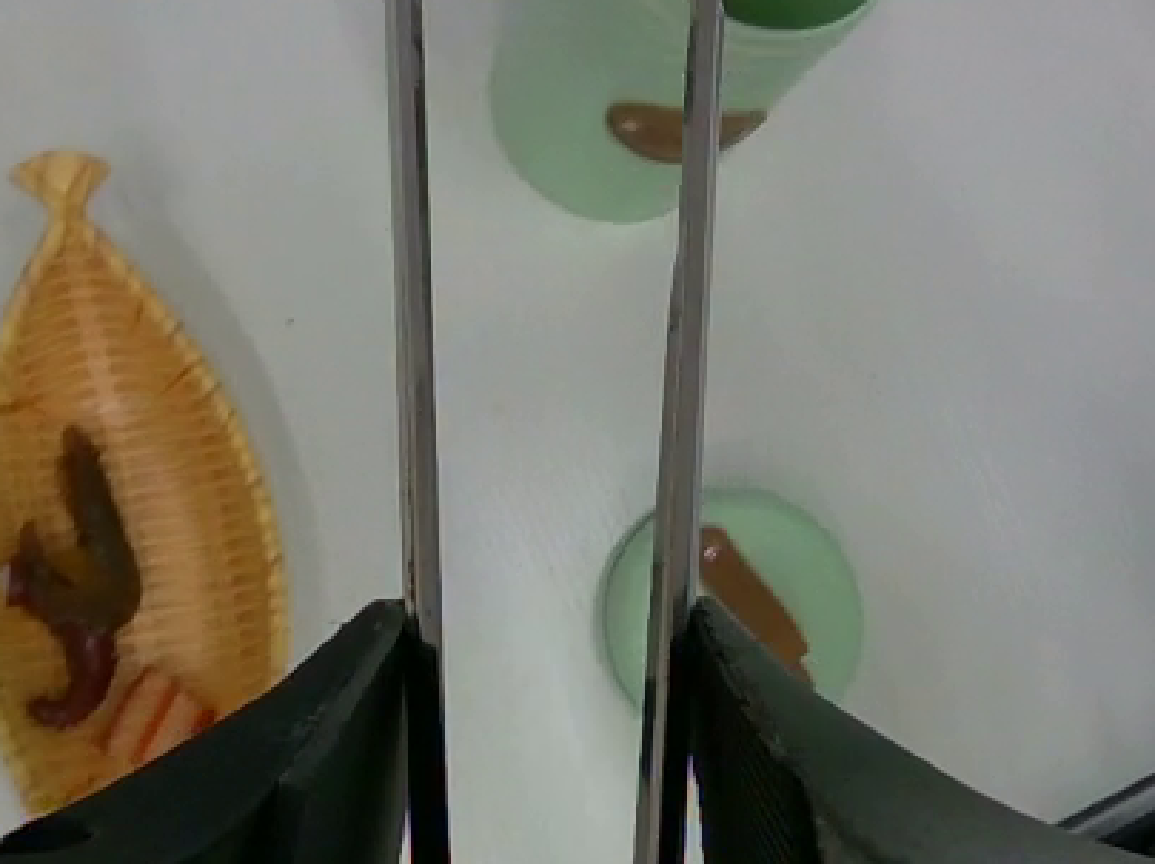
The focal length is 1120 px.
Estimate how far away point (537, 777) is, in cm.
43.8
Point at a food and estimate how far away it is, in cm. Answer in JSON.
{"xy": [81, 608], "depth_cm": 38.4}
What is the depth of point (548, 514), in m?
0.453
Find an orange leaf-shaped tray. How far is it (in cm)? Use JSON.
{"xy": [86, 352], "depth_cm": 40.2}
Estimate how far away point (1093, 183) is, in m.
0.537
